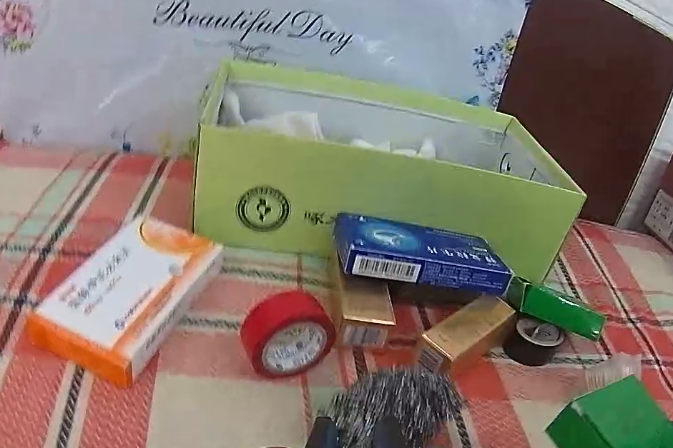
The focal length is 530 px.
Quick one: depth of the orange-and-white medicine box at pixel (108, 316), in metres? About 0.254 metres.
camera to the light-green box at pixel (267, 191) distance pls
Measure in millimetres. About 334 millimetres.
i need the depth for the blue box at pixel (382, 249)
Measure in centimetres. About 31.2 centimetres.
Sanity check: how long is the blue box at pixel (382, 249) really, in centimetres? About 11.5 centimetres.
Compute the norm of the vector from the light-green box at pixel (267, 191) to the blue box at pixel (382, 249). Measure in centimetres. About 8.6 centimetres.
